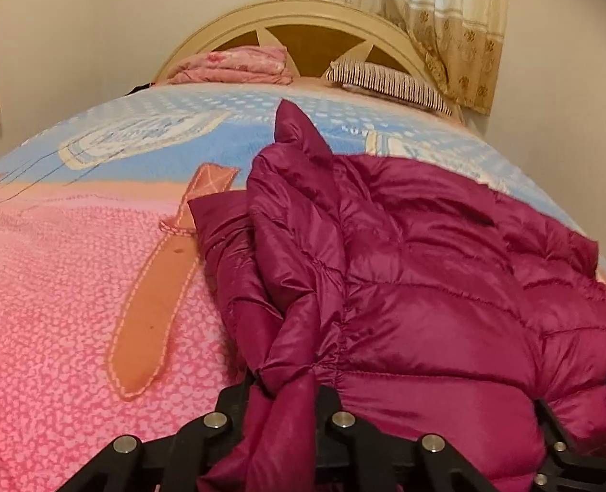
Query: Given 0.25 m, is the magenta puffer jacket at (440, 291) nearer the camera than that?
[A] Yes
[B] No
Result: [A] Yes
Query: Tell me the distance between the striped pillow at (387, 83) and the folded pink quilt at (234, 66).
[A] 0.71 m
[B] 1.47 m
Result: [A] 0.71 m
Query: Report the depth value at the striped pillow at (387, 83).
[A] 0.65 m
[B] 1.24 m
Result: [B] 1.24 m
